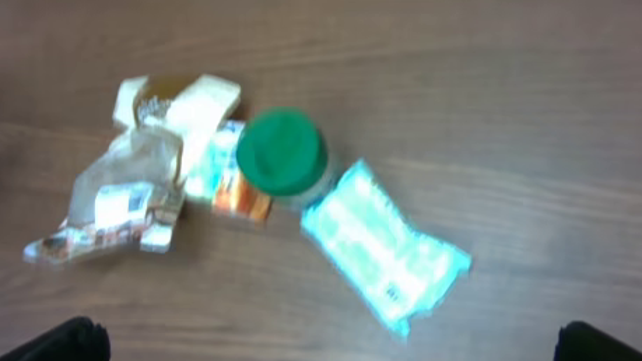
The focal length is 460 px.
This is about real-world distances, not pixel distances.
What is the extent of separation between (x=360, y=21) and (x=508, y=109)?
172 millimetres

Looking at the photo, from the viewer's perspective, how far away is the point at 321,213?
364 mm

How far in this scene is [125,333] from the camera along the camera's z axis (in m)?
0.42

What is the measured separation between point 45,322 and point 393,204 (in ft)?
1.16

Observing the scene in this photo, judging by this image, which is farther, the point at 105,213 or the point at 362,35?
the point at 362,35

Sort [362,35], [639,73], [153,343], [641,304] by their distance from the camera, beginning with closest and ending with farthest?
1. [641,304]
2. [639,73]
3. [153,343]
4. [362,35]

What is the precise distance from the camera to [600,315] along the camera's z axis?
315 millimetres

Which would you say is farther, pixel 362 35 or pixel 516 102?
pixel 362 35

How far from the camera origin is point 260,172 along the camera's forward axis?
0.33 metres

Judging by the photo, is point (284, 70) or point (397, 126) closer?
point (397, 126)

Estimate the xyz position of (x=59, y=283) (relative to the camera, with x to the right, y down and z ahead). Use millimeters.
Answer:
(-258, 102, 457)

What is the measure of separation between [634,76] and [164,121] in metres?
0.41

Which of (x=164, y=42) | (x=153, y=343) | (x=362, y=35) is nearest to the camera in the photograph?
(x=153, y=343)

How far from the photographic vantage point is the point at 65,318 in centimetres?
44.2

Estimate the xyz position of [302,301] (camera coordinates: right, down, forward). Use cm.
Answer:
(-1.5, 10.1, 38.0)

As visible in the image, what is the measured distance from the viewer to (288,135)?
335 millimetres

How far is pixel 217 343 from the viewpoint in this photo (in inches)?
15.36

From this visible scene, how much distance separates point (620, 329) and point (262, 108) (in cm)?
35.2

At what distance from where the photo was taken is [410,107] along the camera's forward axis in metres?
0.41

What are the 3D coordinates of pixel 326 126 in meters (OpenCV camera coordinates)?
(0.006, -0.051, 0.427)

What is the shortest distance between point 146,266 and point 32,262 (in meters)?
0.14

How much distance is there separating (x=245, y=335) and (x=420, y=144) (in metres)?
0.22

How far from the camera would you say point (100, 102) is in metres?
0.52
